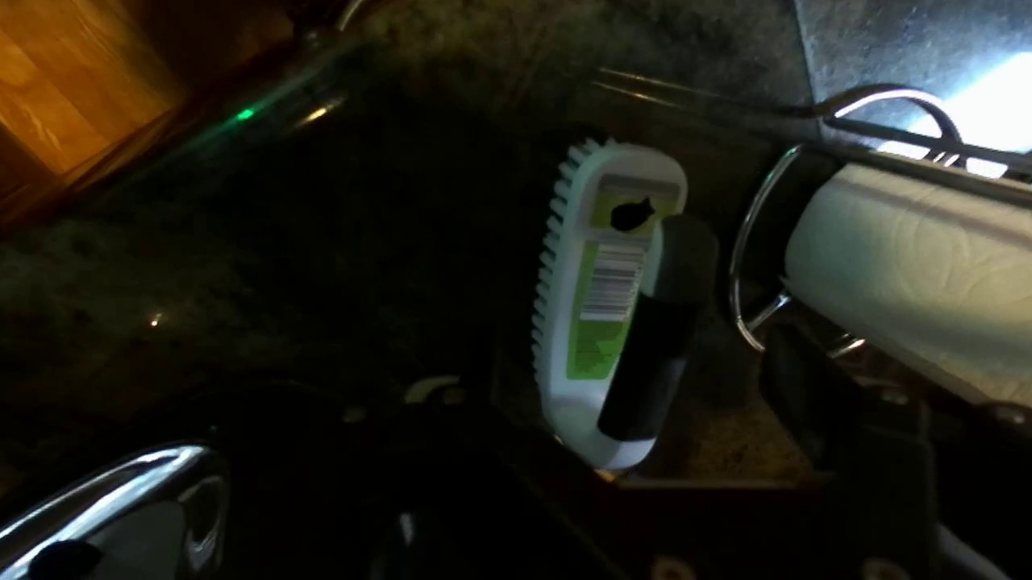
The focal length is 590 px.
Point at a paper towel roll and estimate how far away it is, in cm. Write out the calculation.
Pixel: (908, 254)
Endpoints: (900, 359), (945, 188)
Size in pixels = sqrt((945 - 900)^2 + (359 - 188)^2) = 177 px
Real size: about 6.2 cm
Depth = focal length * real size / size in pixels = 590 * 6.2 / 177 = 20.7 cm
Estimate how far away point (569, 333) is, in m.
0.209
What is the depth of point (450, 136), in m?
0.189
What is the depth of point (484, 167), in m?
0.197
